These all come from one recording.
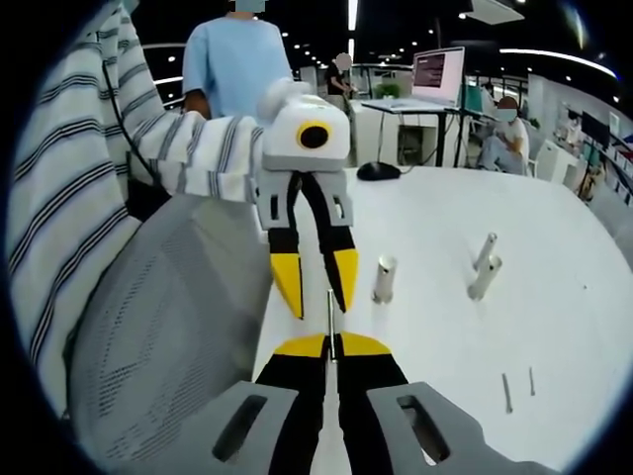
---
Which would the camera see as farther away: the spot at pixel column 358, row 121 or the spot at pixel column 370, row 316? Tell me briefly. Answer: It would be the spot at pixel column 358, row 121.
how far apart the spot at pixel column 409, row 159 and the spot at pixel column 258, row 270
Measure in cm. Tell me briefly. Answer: Roughly 244.2 centimetres in a straight line.
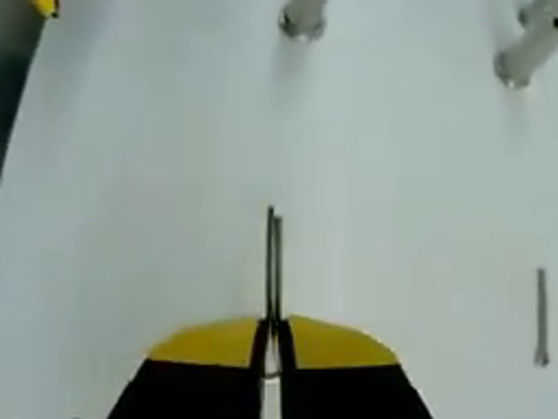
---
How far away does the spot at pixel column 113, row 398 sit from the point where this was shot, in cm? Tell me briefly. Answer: It's roughly 18.3 centimetres from the lens.
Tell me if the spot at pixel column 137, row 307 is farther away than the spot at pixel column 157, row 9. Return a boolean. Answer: false
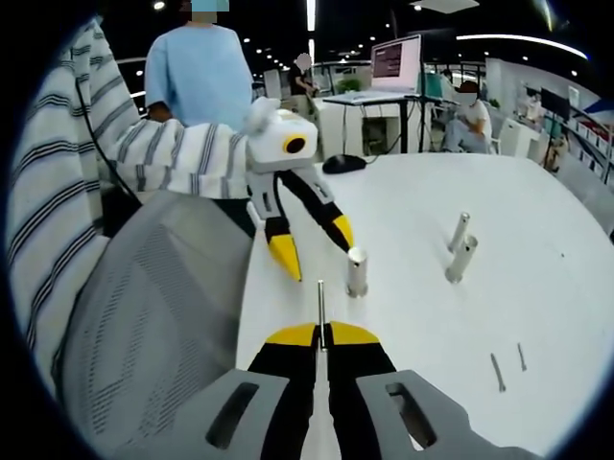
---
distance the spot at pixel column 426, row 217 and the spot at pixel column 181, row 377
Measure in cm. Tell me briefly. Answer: I'd say 42.1 centimetres.
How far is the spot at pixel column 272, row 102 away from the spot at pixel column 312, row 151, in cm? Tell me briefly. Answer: Somewhere around 7.5 centimetres.
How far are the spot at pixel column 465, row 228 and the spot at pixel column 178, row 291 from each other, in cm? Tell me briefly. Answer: Estimated: 35.8 centimetres.
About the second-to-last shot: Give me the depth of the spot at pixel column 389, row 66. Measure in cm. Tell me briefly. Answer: Somewhere near 23.5 centimetres.
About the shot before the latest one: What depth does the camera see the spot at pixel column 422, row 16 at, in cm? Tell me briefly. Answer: Roughly 24.7 centimetres.
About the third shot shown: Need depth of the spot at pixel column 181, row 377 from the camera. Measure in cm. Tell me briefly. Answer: The depth is 14.2 centimetres.
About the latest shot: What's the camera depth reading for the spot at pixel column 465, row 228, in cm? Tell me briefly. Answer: Somewhere near 21.6 centimetres.
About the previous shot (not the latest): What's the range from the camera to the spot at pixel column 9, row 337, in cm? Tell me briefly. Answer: Maybe 18.2 centimetres.
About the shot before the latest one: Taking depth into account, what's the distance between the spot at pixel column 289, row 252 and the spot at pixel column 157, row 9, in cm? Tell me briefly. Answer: approx 14.8 centimetres
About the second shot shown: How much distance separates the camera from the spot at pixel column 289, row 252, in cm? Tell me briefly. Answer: It's 20.7 centimetres away.
